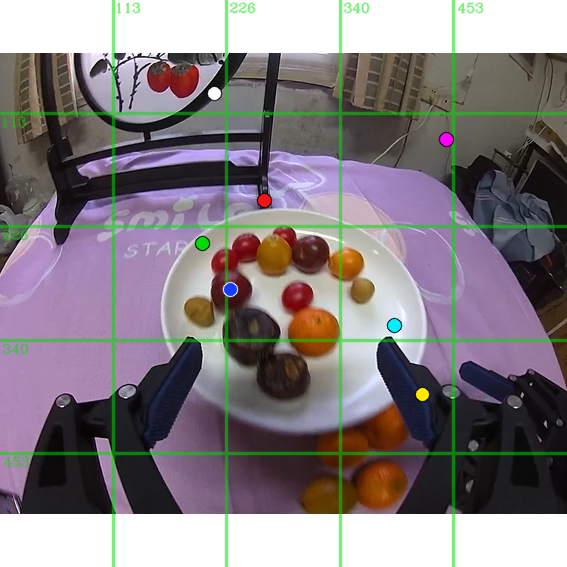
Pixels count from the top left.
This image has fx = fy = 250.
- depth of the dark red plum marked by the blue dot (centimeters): 21.9
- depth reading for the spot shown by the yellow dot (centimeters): 7.0
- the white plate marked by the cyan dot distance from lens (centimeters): 23.8
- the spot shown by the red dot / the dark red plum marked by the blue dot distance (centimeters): 15.7
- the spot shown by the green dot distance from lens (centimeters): 26.1
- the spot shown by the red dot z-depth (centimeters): 32.1
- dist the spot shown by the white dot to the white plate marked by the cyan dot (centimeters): 32.2
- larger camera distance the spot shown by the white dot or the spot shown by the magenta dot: spot shown by the magenta dot
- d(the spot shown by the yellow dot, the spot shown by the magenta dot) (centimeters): 129.1
